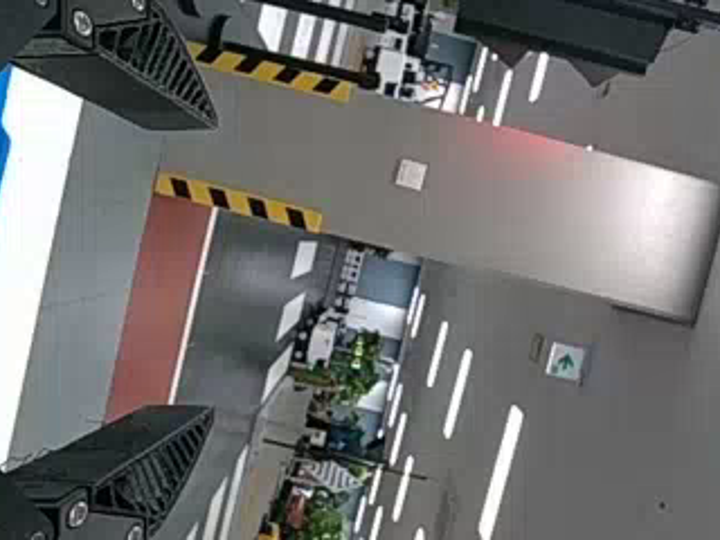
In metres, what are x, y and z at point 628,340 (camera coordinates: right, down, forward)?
(1.594, 0.422, 2.768)

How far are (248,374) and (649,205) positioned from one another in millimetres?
4498

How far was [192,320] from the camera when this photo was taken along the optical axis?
340.9cm

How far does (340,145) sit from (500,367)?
11.991ft

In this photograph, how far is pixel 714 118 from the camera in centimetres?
245.9

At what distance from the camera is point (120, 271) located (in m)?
2.224

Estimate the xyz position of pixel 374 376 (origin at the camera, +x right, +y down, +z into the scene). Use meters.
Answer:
(0.315, 2.158, 9.832)

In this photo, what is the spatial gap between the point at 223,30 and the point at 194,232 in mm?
1221

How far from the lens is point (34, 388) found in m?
1.843

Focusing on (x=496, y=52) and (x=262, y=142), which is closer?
(x=496, y=52)

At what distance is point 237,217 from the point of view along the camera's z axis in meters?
3.932

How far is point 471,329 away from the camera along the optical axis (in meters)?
6.883

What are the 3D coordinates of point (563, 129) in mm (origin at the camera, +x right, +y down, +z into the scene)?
(2108, -1456, 4876)

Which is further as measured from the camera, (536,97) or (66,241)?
(536,97)

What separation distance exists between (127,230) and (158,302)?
0.830 metres

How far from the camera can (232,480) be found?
6054 millimetres

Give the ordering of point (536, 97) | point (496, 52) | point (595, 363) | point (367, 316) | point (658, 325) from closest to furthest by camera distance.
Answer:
point (496, 52)
point (658, 325)
point (595, 363)
point (536, 97)
point (367, 316)

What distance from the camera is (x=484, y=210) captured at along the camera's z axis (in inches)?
88.54

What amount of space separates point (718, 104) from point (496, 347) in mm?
3492

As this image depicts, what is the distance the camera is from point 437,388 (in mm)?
7969

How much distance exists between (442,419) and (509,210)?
220.66 inches

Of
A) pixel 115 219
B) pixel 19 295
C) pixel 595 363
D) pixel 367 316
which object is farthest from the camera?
pixel 367 316

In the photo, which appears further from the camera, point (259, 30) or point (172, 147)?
point (259, 30)
